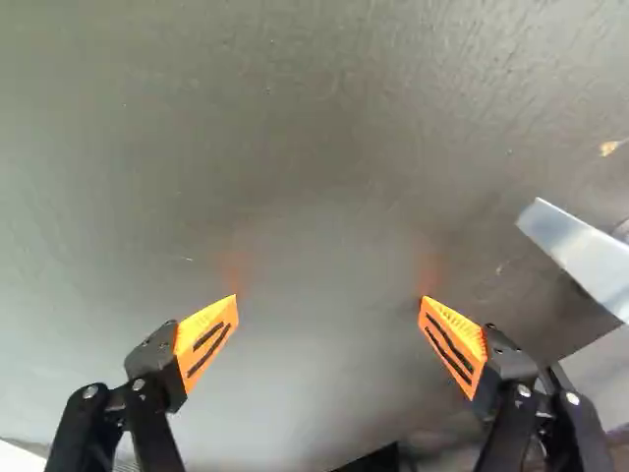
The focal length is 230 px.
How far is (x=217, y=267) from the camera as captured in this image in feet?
0.520

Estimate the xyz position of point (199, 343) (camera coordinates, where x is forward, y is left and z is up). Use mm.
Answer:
(134, 71, -56)

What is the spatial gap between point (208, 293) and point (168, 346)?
59 mm

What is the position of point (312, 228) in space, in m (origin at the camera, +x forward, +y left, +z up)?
(0.145, 0.007, 0.010)

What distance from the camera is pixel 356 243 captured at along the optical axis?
151 mm

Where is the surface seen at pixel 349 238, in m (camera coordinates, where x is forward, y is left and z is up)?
(0.149, -0.017, 0.005)

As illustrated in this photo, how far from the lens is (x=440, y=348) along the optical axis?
0.146 m

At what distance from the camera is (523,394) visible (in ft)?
0.311

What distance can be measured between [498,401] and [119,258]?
0.710 feet

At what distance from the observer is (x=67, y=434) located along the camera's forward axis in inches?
3.22

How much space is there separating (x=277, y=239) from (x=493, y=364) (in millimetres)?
129

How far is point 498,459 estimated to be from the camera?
76mm

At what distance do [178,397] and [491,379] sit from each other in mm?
148

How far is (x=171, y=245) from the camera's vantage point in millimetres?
145

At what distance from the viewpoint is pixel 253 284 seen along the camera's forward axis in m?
0.169

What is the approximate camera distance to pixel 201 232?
0.144 metres
